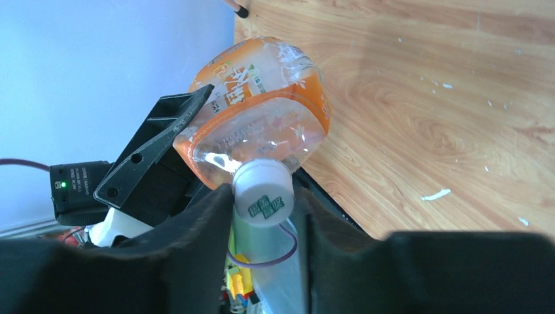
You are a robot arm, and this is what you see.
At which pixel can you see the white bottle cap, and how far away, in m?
263,193, 0.132 m

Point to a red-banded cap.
no red-banded cap in this image

